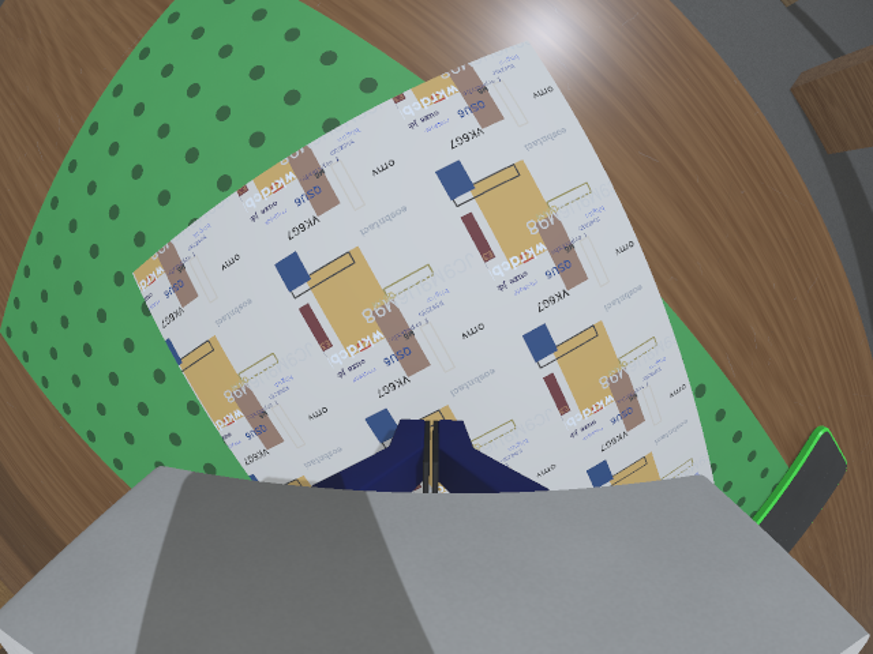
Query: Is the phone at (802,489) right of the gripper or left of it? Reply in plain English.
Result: It's right for the phone at (802,489).
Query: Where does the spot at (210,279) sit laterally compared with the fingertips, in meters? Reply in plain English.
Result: My estimate is 0.096 meters to the left.
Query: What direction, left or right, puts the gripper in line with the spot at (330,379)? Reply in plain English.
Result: Easy: left.
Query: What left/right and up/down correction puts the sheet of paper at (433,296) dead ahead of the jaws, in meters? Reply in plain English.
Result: Adjust 0.001 meters to the right and 0.053 meters up.
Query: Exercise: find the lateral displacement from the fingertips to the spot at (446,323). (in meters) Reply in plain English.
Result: 0.006 meters to the right, more or less.
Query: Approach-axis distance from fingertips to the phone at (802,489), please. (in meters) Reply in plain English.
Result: It's 0.015 meters.
